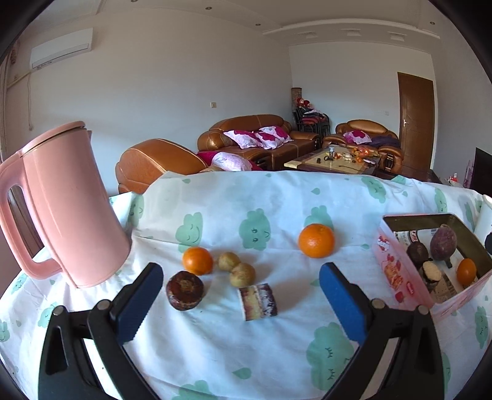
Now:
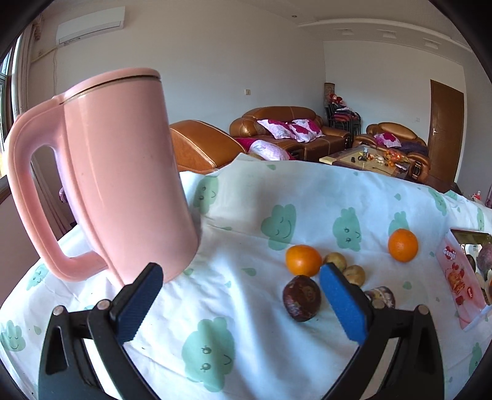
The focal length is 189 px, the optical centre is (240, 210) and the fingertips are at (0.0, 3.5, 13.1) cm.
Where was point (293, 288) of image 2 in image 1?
[171, 281]
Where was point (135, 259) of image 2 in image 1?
[79, 263]
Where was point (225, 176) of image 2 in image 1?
[149, 194]
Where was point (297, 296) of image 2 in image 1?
[172, 287]
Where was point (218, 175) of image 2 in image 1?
[144, 194]
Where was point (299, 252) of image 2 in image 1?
[189, 253]
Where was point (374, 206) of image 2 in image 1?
[286, 204]
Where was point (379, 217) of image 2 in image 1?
[292, 215]
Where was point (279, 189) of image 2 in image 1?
[190, 200]
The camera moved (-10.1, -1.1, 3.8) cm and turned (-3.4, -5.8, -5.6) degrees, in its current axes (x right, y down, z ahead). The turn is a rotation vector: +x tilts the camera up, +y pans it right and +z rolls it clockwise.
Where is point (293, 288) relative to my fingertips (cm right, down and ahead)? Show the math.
Same point in image 1: (171, 281)
Lens distortion: too large to triangulate
Depth: about 14.2 cm
Right of the camera: about 4.4 cm
Down from the camera: about 6.4 cm
Offset = (right, down, depth) - fingertips = (4.4, 6.4, 14.2) - (0.0, 3.5, 13.1) = (4.4, 2.9, 1.1) cm
If I closed now, would that point be between the fingertips? no
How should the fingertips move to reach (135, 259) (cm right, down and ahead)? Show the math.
Same point in image 1: (79, 263)
Lens distortion: too large to triangulate
Depth: about 16.3 cm
Right of the camera: about -10.5 cm
Down from the camera: about 4.9 cm
Offset = (right, down, depth) - fingertips = (-10.5, 4.9, 16.3) - (0.0, 3.5, 13.1) = (-10.5, 1.4, 3.2) cm
If I closed now, would that point be between the fingertips? no
